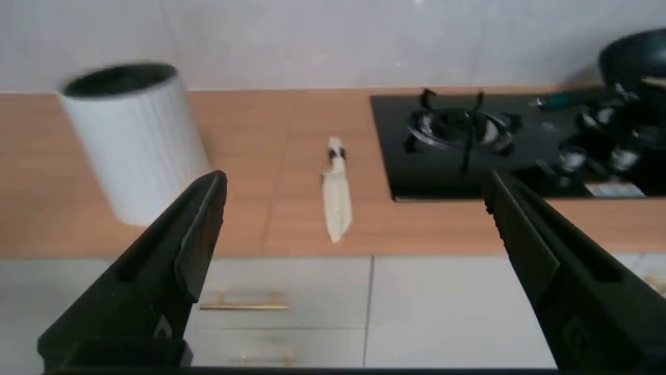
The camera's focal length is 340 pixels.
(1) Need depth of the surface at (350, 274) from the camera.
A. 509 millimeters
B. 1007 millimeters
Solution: A. 509 millimeters
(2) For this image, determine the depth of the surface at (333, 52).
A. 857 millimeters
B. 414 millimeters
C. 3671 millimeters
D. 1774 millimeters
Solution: A. 857 millimeters
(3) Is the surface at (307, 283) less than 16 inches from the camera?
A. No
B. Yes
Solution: A. No
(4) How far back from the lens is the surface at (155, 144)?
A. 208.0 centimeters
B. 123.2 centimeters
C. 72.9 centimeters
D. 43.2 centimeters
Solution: D. 43.2 centimeters
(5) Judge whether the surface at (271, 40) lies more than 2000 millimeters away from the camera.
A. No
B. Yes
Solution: A. No
